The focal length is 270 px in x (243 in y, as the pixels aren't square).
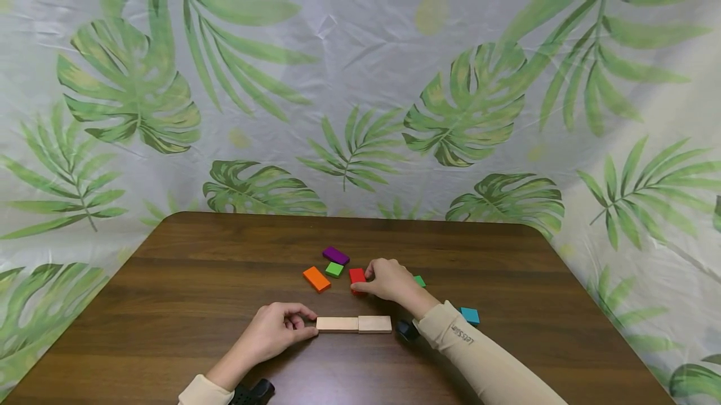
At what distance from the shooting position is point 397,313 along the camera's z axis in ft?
1.650

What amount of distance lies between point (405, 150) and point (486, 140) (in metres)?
0.167

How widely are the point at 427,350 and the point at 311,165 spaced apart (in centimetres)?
45.0

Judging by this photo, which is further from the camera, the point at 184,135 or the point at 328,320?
the point at 184,135

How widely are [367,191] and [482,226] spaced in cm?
36.5

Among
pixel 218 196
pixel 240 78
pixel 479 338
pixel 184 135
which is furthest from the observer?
pixel 218 196

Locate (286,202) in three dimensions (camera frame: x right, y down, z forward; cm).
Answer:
(-17.4, -0.4, 68.4)

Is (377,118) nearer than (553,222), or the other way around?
(377,118)

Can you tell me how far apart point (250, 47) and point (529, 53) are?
44.8 cm

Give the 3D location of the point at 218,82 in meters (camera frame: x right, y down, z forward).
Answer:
(-0.241, -0.238, 0.480)

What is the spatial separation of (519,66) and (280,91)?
16.15 inches

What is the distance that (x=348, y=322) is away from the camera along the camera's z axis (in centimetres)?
48.8

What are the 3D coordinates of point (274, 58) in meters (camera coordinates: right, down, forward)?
(-0.132, -0.263, 0.443)

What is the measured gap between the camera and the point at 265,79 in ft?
1.548

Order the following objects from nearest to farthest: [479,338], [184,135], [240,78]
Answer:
1. [479,338]
2. [240,78]
3. [184,135]

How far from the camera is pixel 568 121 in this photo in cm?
52.4

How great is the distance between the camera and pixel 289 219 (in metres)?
0.720

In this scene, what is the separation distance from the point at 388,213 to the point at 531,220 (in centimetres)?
39.2

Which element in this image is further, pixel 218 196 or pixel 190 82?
pixel 218 196

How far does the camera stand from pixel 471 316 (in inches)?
20.10

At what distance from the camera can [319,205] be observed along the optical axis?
0.707m

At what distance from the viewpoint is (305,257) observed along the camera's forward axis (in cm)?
61.3

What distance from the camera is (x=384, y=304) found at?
0.527 metres
